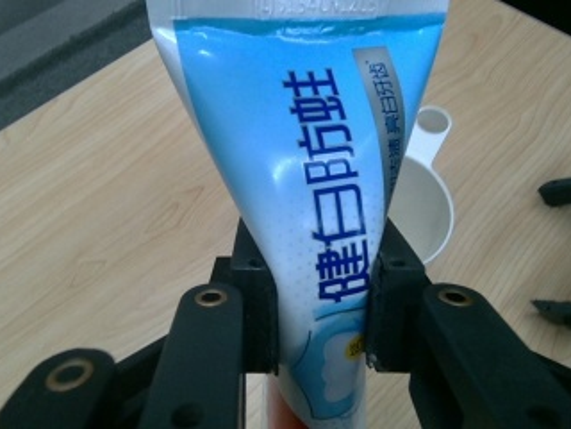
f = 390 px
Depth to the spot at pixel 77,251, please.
Maybe 12.1 inches.

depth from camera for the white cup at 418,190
9.2 inches or so.

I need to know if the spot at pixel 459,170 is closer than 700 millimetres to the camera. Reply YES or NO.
YES.

